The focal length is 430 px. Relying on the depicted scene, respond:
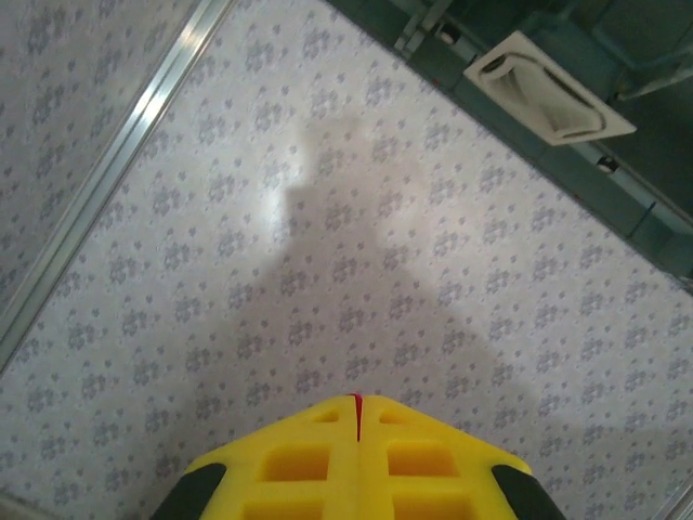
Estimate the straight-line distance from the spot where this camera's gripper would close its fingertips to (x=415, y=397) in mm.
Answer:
698

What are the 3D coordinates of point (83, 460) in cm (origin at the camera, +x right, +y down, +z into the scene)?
(-45.1, 33.7, 70.6)

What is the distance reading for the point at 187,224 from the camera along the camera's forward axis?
2.154 ft

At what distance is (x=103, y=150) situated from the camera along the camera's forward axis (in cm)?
59.0

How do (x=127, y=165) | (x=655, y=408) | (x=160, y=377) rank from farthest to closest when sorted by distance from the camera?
(x=655, y=408) > (x=160, y=377) > (x=127, y=165)

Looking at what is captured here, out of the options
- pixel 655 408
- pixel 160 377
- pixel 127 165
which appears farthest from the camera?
pixel 655 408

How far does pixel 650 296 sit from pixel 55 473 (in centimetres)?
108.1

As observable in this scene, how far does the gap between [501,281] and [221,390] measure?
1.675 ft

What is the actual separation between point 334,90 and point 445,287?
14.35 inches

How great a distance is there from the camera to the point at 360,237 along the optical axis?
0.690 meters

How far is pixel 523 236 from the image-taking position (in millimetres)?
719

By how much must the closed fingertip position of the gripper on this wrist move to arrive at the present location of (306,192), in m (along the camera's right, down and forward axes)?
(-0.072, -0.142, 0.574)

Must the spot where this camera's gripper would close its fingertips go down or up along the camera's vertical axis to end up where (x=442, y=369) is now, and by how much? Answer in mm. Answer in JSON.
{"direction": "down", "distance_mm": 157}

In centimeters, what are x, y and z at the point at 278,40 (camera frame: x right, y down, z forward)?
(-10.8, -32.4, 62.2)

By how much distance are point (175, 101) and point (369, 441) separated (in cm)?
66.6

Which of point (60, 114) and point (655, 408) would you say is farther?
point (655, 408)

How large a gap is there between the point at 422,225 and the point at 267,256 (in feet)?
0.838

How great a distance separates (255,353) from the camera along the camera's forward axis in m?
0.705

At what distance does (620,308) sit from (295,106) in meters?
0.667

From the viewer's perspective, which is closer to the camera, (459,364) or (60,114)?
(60,114)

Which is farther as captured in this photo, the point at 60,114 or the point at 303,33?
the point at 303,33

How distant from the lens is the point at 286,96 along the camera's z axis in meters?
0.638

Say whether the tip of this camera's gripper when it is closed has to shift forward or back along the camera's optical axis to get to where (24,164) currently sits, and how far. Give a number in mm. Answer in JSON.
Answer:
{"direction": "forward", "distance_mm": 365}

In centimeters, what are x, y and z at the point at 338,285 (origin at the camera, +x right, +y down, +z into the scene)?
(-2.2, 4.1, 70.0)

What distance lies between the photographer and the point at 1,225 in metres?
0.481

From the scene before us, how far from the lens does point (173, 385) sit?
0.700 meters

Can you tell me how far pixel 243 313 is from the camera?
691 millimetres
